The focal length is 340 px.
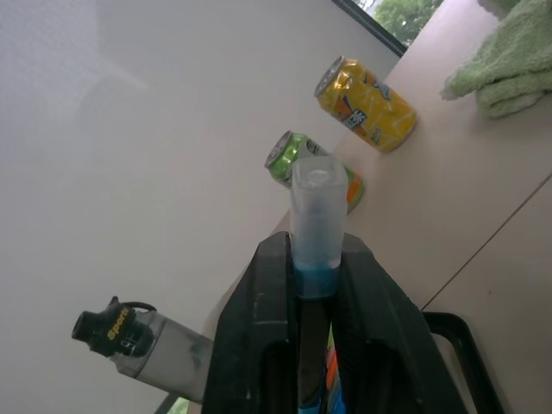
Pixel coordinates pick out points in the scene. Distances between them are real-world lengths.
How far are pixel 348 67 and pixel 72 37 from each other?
599mm

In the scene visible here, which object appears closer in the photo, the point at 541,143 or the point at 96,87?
the point at 541,143

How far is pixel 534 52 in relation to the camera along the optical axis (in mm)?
230

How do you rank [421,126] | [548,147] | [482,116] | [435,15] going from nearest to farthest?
[548,147] < [482,116] < [421,126] < [435,15]

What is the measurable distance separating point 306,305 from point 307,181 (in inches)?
1.16

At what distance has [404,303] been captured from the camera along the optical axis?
0.217 ft

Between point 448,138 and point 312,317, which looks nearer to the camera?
point 312,317

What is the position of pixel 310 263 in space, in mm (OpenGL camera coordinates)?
(7, -12, -74)

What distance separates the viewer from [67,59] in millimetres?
670

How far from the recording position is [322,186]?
6.8 cm

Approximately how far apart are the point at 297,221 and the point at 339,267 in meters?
0.02

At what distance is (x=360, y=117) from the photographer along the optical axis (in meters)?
0.38

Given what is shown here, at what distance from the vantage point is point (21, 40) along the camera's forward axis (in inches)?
25.77

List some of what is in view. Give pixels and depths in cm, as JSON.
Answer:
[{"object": "light blue cap", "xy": [316, 233], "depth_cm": 7.1}]

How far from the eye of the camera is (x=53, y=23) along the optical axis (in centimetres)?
65.7

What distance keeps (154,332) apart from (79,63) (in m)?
0.56

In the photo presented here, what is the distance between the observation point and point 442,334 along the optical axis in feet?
0.63

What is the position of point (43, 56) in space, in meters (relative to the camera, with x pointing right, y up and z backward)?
(-0.460, 0.301, -0.664)
